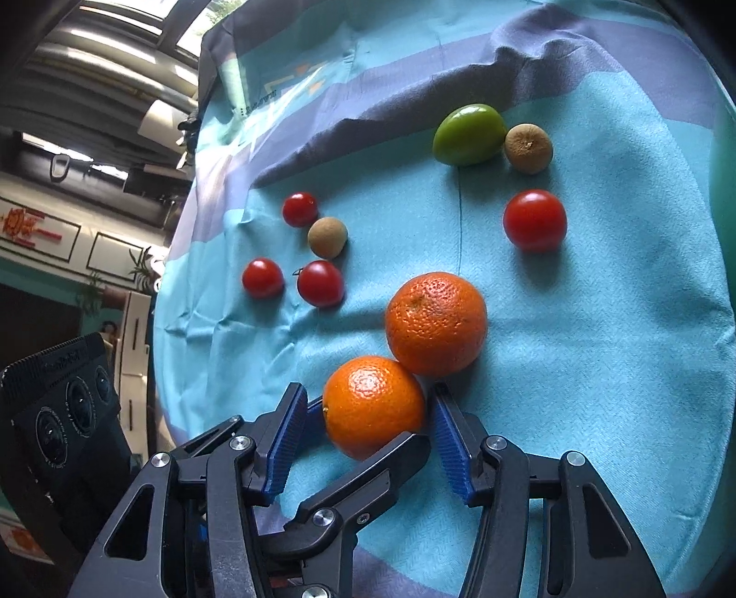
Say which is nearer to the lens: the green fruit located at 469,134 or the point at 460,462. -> Going with the point at 460,462.
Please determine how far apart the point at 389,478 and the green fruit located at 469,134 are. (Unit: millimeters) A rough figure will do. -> They're about 159 millimeters apart.
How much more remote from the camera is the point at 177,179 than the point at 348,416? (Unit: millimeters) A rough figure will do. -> 916 millimeters farther.
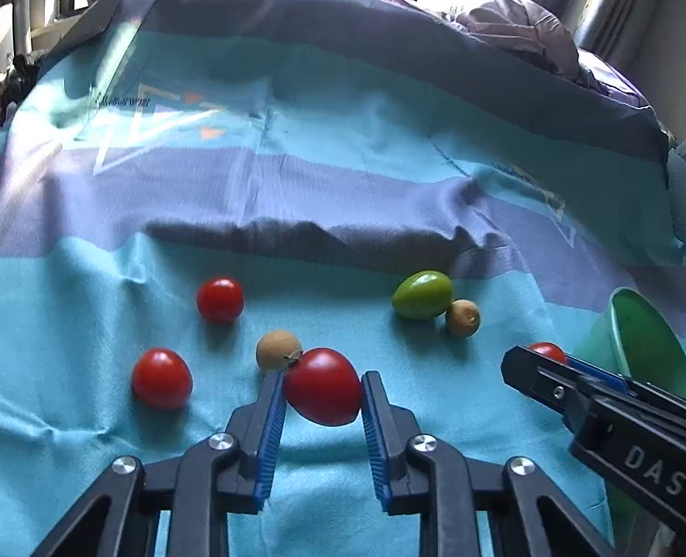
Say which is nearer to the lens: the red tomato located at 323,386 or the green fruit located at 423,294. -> Going with the red tomato.
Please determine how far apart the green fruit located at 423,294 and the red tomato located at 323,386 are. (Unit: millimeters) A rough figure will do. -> They're about 122 millimeters apart.
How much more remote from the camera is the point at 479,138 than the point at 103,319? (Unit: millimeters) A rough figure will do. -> 360 millimeters farther.
